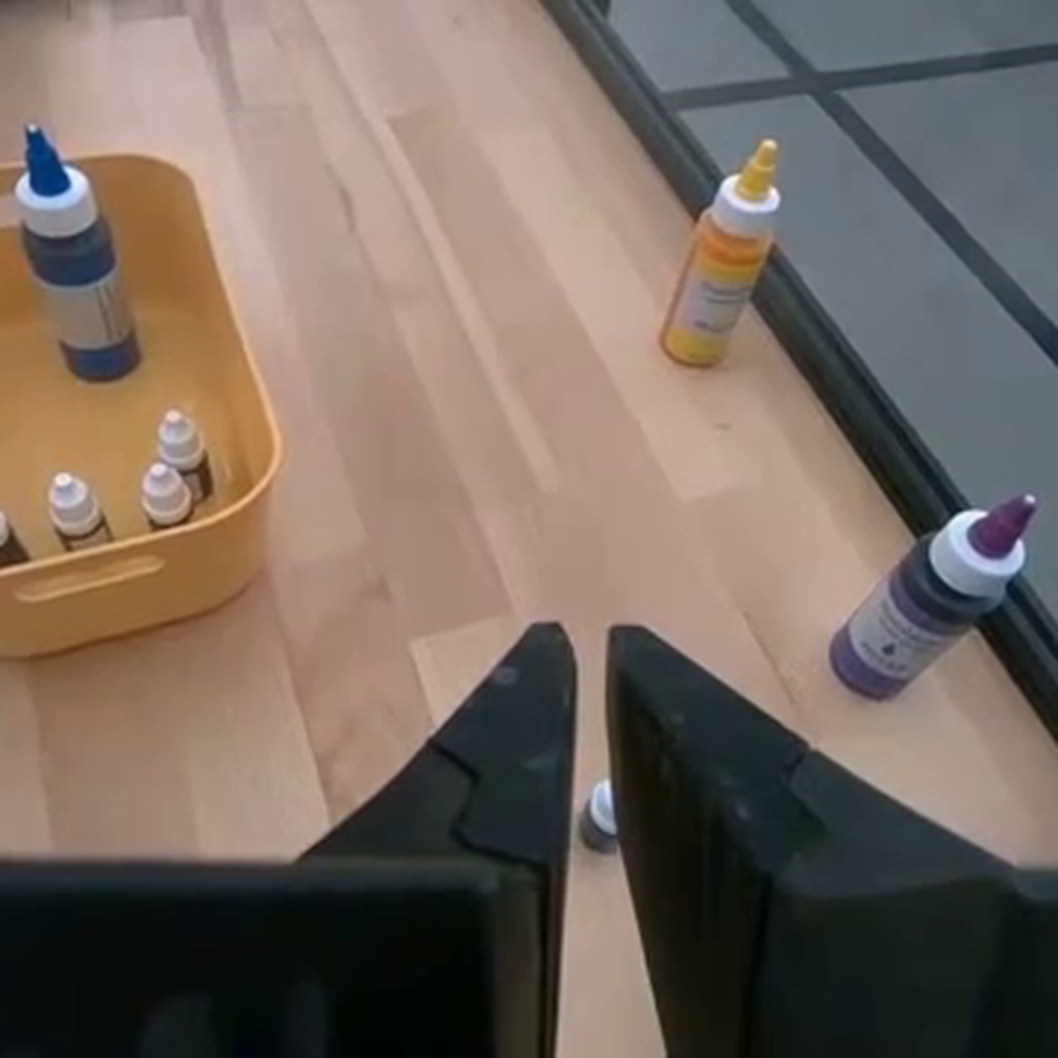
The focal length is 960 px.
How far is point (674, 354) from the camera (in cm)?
48.9
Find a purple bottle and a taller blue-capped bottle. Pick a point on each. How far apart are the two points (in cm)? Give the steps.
Purple bottle: pixel (947, 583), depth ≈ 33.3 cm
Taller blue-capped bottle: pixel (66, 224), depth ≈ 37.4 cm
Difference across the image ≈ 35.4 cm
Depth difference = 37.4 - 33.3 = 4.1 cm
Total distance = √(difference across the image² + depth difference²) = √(35.4² + 4.1²) = 35.6 cm
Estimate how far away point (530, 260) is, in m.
0.524
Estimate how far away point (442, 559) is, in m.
0.409
